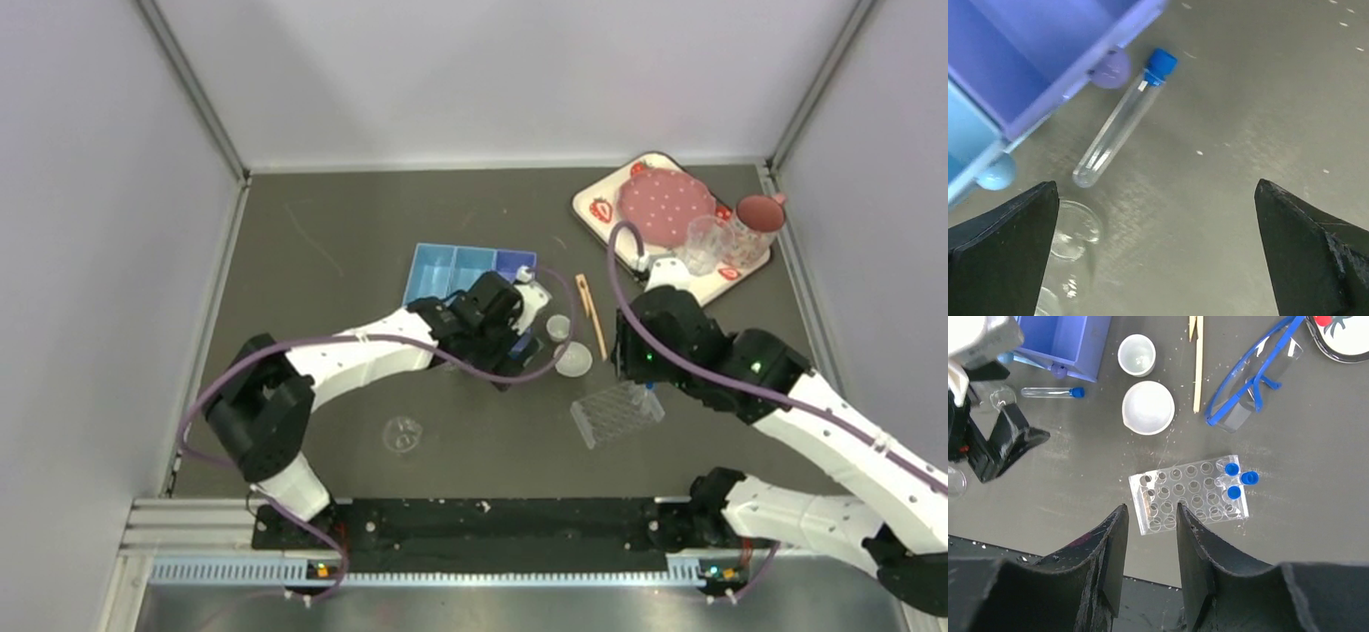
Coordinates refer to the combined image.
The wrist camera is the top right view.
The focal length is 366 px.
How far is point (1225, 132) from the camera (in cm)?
20.3
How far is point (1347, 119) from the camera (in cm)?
19.8
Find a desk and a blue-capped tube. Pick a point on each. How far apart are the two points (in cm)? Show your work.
Desk: pixel (1297, 107), depth ≈ 19.7 cm
Blue-capped tube: pixel (1124, 118), depth ≈ 20.3 cm
Difference across the image ≈ 9.4 cm
Depth difference = 20.3 − 19.7 = 0.6 cm
Distance = √(difference across the image² + depth difference²) = √(9.4² + 0.6²) = 9.4 cm
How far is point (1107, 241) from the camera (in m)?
0.228
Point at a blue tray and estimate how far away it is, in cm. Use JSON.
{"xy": [989, 32], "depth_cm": 17.5}
